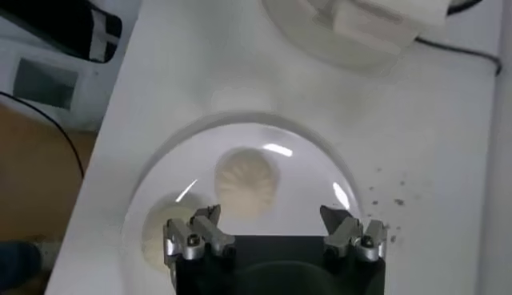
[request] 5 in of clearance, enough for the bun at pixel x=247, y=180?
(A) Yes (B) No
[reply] (A) Yes
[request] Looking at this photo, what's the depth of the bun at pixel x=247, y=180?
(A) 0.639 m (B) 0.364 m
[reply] (B) 0.364 m
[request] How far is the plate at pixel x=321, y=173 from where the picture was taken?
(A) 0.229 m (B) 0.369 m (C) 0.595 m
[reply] (B) 0.369 m
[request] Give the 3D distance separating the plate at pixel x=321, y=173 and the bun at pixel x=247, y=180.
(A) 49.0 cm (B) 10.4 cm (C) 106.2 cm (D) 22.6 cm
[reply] (B) 10.4 cm
